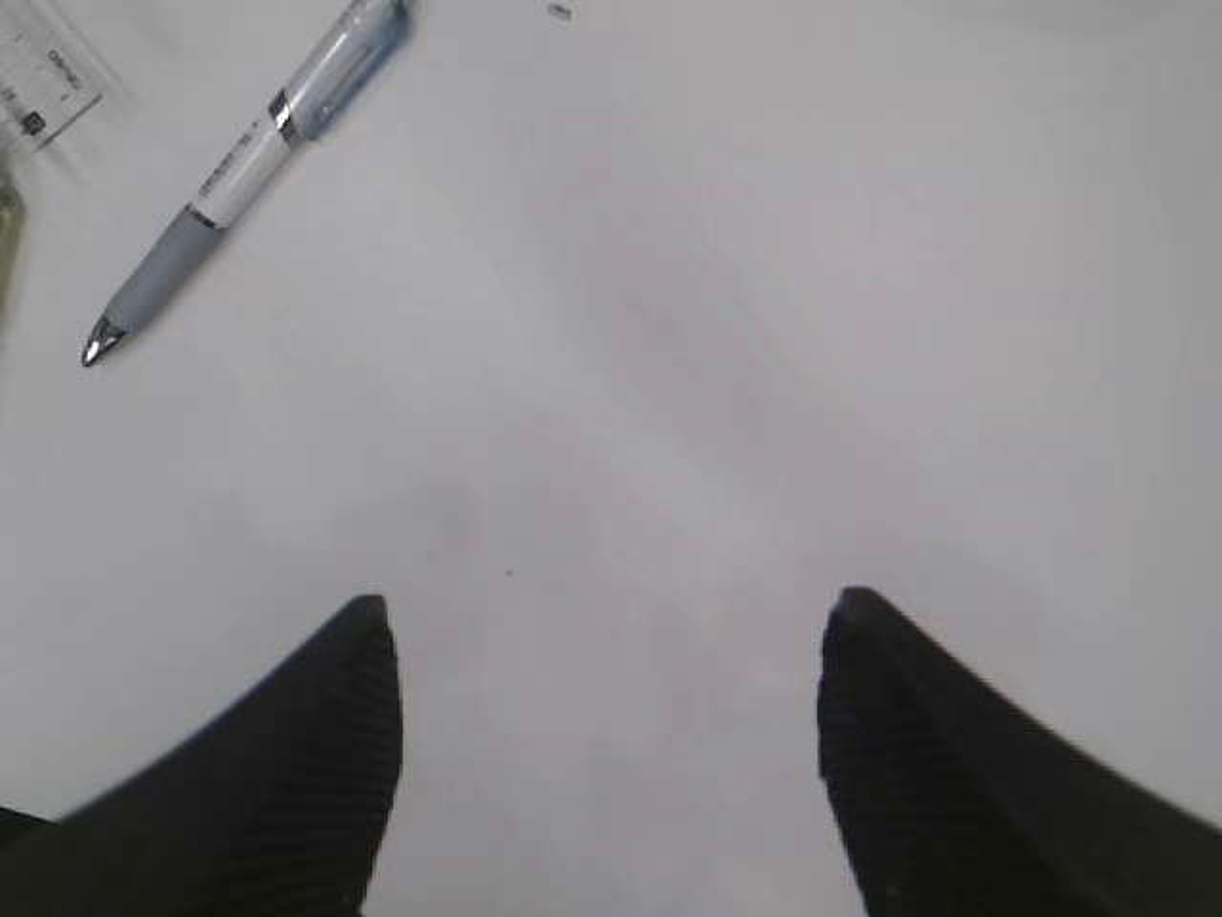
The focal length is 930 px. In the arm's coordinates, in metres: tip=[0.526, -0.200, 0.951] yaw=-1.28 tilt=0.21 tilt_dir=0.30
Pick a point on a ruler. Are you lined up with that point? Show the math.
Ruler: pixel (48, 86)
Going straight down, the gripper lands at: (596, 394)
Offset right in the image ≈ -0.151 m
Offset up in the image ≈ 0.086 m
Image right, in the arm's axes = (cos(yaw), sin(yaw)) = (cos(-1.28), sin(-1.28)) = (0.287, -0.958)
Image up, in the arm's axes = (-sin(yaw), cos(yaw)) = (0.958, 0.287)
Move = offset right × image right + offset up × image up = -0.151 × (0.287, -0.958) + 0.086 × (0.958, 0.287) = (0.039, 0.169) m
Target = tip + move = (0.526, -0.200) + (0.039, 0.169) = (0.565, -0.031) m
Distance to move = √(0.039² + 0.169²) = 0.173 m
Lined up (within 0.02 m)? 0.173 ≥ 0.02, so no
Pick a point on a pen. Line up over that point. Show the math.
Pen: pixel (371, 27)
Going straight down, the gripper lands at: (596, 394)
Offset right in the image ≈ -0.061 m
Offset up in the image ≈ 0.101 m
Image right, in the arm's axes = (cos(yaw), sin(yaw)) = (cos(-1.28), sin(-1.28)) = (0.287, -0.958)
Image up, in the arm's axes = (-sin(yaw), cos(yaw)) = (0.958, 0.287)
Move = offset right × image right + offset up × image up = -0.061 × (0.287, -0.958) + 0.101 × (0.958, 0.287) = (0.079, 0.087) m
Target = tip + move = (0.526, -0.200) + (0.079, 0.087) = (0.605, -0.113) m
Distance to move = √(0.079² + 0.087²) = 0.118 m
Lined up before the move (within 0.02 m)? 0.118 ≥ 0.02, so no
